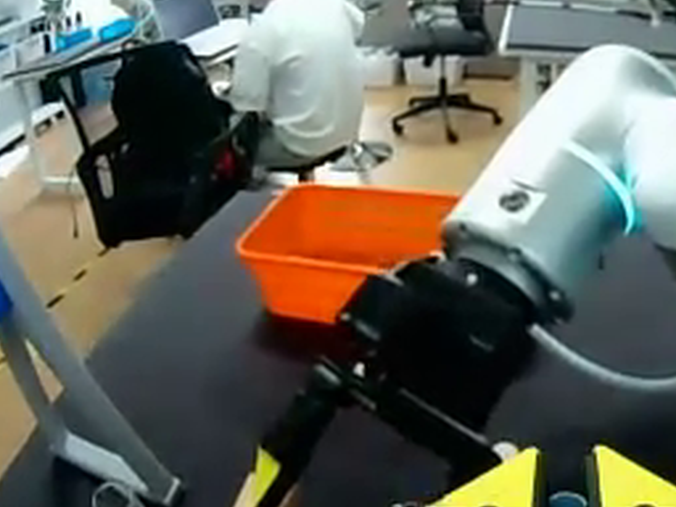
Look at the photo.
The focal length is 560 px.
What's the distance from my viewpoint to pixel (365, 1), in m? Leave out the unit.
2.32
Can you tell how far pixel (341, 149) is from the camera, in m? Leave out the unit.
1.94
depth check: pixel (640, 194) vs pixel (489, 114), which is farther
pixel (489, 114)
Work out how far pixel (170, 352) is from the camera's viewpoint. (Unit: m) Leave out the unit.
0.60
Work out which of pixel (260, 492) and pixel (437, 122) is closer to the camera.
pixel (260, 492)
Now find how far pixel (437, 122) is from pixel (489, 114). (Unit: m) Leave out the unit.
0.32
